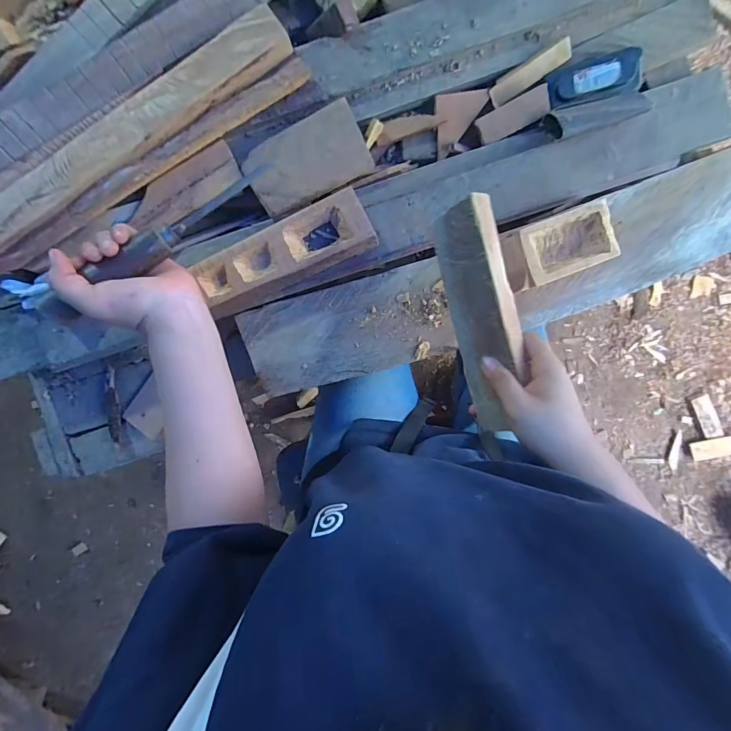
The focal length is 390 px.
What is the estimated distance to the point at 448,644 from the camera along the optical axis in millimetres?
162

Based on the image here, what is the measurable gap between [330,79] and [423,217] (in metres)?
0.20

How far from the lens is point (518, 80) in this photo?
1.502 feet

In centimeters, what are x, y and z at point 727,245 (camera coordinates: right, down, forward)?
(43.9, -14.5, 46.7)

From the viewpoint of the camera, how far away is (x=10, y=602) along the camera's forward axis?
1234mm

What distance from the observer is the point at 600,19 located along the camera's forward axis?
0.45 metres

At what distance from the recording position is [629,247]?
1.526 feet

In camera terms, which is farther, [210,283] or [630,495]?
[210,283]

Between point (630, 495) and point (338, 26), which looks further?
point (338, 26)

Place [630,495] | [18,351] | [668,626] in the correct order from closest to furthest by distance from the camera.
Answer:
[668,626]
[630,495]
[18,351]

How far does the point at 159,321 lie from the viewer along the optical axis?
326 mm

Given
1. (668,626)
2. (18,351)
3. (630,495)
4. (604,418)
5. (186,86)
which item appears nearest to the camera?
(668,626)

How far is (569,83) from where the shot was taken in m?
0.45

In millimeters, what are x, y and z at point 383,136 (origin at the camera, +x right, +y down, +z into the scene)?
(22, -279, 470)

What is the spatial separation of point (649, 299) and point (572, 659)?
1.25 meters

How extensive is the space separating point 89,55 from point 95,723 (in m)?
0.61

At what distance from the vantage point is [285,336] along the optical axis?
0.48 metres

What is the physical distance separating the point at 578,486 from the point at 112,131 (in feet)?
1.89

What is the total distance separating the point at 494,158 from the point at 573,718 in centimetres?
48.9

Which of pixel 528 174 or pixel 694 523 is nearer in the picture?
pixel 528 174

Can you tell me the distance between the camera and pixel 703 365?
1.15 meters

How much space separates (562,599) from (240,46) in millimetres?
566

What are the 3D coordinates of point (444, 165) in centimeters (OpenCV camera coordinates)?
(9.4, -23.7, 45.5)
